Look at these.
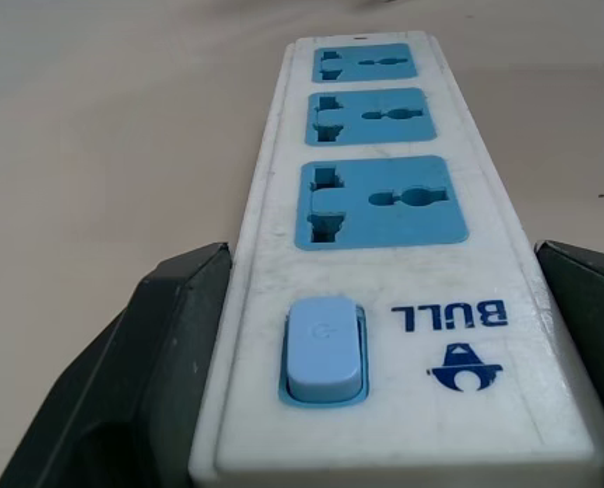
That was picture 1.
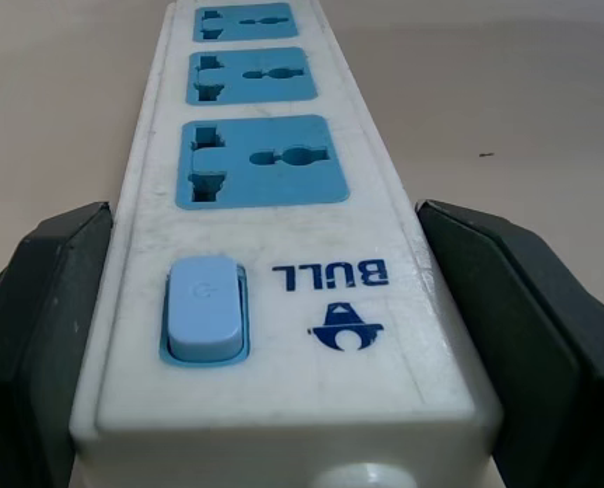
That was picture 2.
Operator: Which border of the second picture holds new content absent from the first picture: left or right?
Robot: right
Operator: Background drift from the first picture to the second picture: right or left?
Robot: left
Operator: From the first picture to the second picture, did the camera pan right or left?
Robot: right
